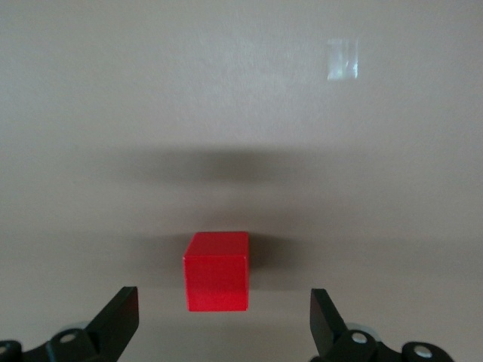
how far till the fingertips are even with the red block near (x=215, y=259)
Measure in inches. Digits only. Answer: 2.4
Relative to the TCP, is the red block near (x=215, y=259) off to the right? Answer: No
